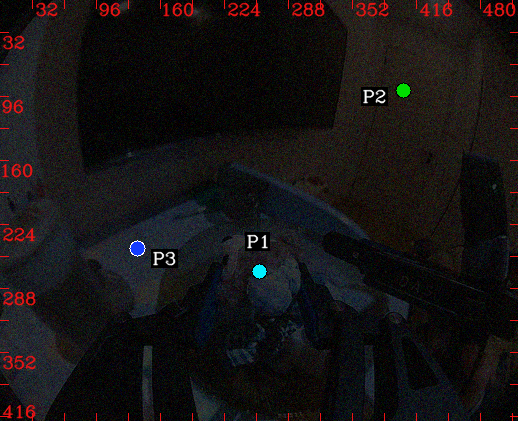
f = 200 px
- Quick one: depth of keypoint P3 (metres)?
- Around 0.307 m.
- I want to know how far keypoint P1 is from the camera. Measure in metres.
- Around 0.092 m.
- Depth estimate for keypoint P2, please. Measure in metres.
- Around 1.432 m.
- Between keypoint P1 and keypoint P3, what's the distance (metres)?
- Around 0.309 m.
